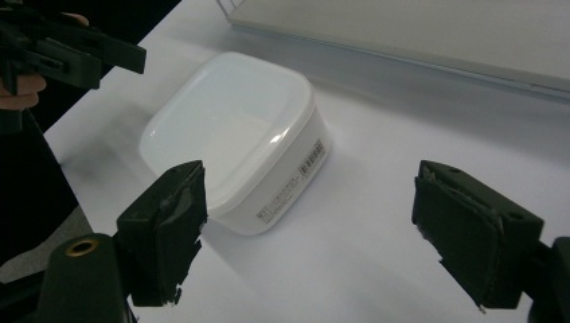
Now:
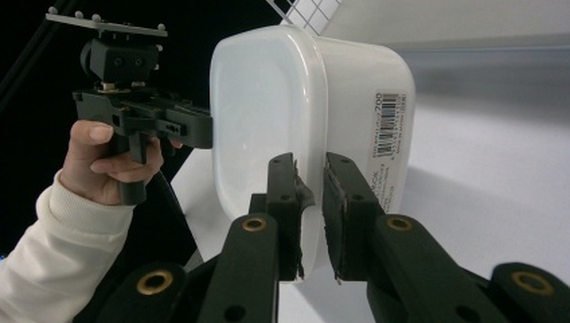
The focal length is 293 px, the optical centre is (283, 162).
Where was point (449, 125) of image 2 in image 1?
[334, 107]
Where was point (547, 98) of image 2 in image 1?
[398, 97]
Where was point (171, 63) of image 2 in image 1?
out of view
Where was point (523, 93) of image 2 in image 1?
[385, 91]
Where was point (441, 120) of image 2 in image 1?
[329, 102]
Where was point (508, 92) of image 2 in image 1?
[376, 88]
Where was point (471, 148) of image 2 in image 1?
[346, 126]
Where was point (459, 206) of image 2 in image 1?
[331, 168]
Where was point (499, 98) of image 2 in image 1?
[370, 92]
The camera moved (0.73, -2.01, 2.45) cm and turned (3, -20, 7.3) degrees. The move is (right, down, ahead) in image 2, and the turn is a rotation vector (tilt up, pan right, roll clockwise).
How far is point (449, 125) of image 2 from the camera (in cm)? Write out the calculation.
Same point in image 1: (334, 107)
Lens distortion: small
Corrected for the turn = (334, 107) rotated by (-3, 20, -7.3) degrees = (442, 103)
Disparity in y = 103 − 125 = -22 px
Pixels from centre = 103 − 162 = -59 px
Depth = (focal length × move down − pixels from centre × move ahead) / disparity = (293 × (-2.01) − (-59) × 2.45) / (-22) = (-588.93 − (-144.55)) / (-22) = -444.38 / (-22) = 20.2 cm
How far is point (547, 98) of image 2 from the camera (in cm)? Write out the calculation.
Same point in image 1: (398, 97)
Lens distortion: small
Corrected for the turn = (398, 97) rotated by (-3, 20, -7.3) degrees = (527, 75)
Disparity in y = 75 − 98 = -23 px
Pixels from centre = 75 − 162 = -87 px
Depth = (focal length × move down − pixels from centre × move ahead) / disparity = (293 × (-2.01) − (-87) × 2.45) / (-23) = (-588.93 − (-213.15)) / (-23) = -375.78 / (-23) = 16.3 cm
